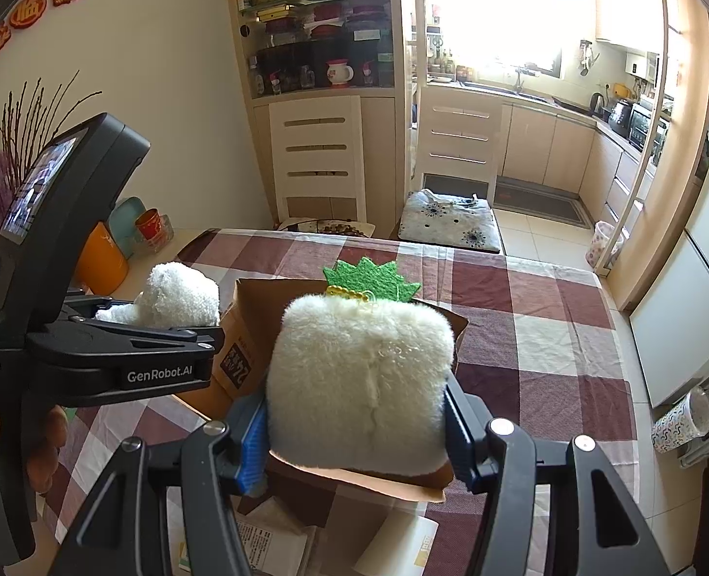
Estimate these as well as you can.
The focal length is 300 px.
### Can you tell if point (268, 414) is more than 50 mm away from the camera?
Yep

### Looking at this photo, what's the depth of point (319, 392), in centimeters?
Approximately 8.8 cm.

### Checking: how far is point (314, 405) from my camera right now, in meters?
Maybe 0.087 m.

